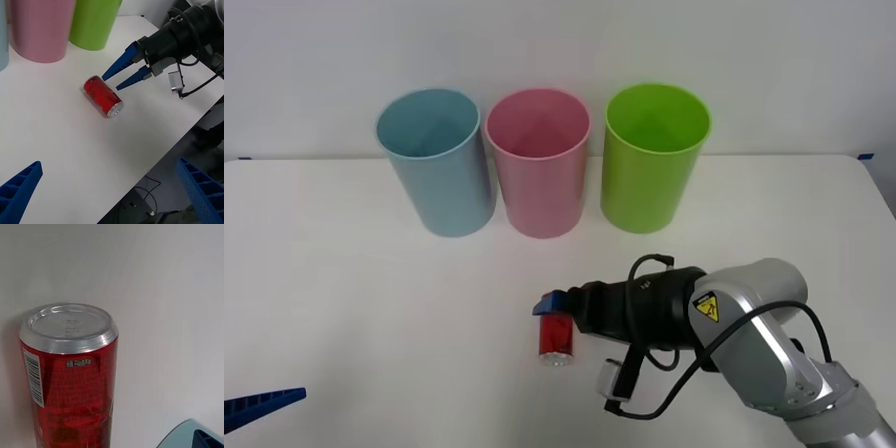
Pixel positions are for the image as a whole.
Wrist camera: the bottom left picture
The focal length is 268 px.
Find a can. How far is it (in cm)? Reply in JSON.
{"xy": [69, 390], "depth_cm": 13.2}
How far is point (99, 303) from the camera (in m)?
0.182
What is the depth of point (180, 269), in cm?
22.5
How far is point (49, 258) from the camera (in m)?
0.144
